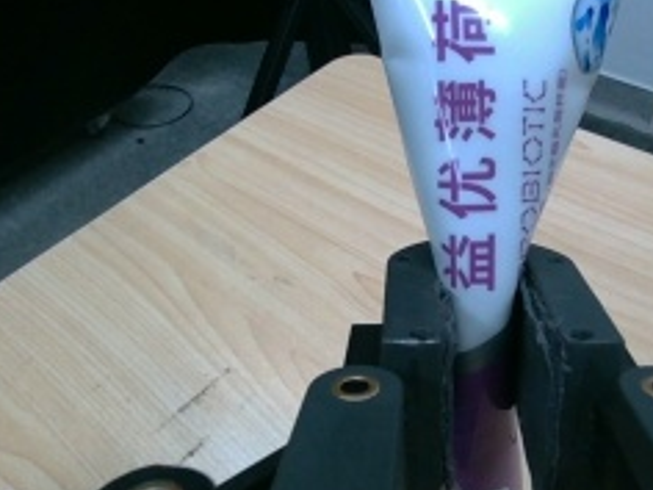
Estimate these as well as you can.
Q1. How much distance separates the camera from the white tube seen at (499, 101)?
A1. 7.3 cm

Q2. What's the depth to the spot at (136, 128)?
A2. 157.9 cm

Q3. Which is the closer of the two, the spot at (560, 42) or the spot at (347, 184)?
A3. The spot at (560, 42)

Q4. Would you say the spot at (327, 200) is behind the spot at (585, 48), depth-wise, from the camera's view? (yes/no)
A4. Yes

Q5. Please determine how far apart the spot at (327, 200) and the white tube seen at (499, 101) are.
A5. 29.6 cm

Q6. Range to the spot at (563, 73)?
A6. 7.1 cm

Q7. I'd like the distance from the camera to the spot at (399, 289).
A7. 8.8 cm

